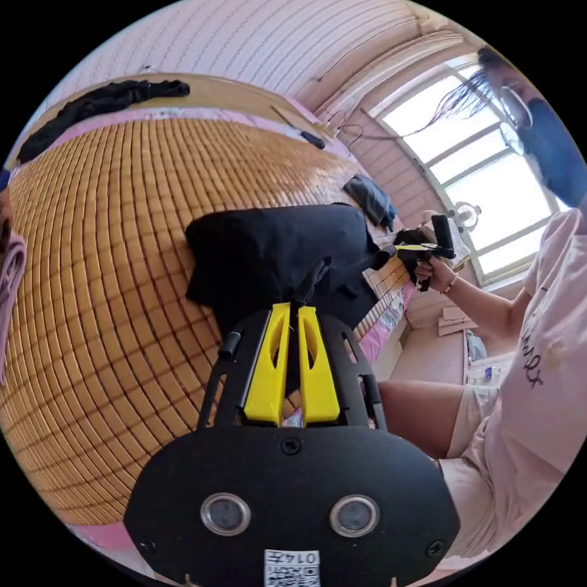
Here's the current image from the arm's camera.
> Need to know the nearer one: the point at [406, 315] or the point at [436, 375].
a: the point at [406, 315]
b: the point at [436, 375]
b
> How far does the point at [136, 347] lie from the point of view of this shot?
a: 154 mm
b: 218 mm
b
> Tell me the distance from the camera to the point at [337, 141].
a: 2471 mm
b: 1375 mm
b
